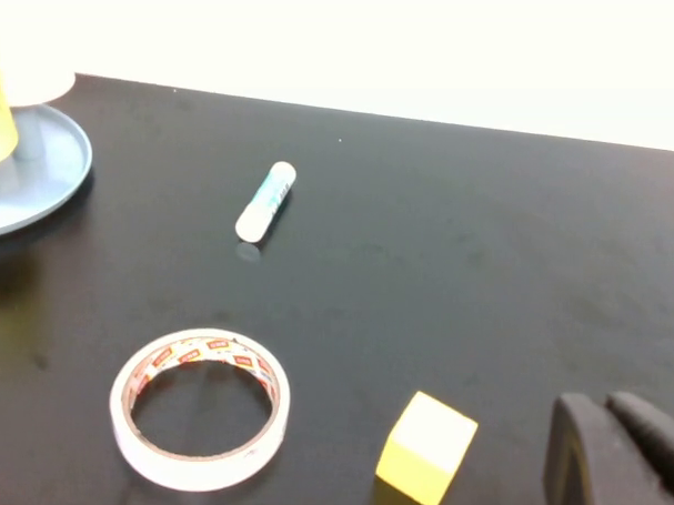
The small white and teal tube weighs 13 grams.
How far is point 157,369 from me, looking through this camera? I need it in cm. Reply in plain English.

Estimated at 37.9 cm.

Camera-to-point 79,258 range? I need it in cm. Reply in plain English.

45.5 cm, roughly.

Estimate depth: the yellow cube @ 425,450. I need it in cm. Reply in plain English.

About 32.7 cm from the camera.

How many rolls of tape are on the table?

There is one roll of tape.

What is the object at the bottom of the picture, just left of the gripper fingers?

It is a yellow cube.

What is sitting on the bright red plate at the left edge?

The plate is light blue, not red.

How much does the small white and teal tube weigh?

13 grams

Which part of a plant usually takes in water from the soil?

The roots

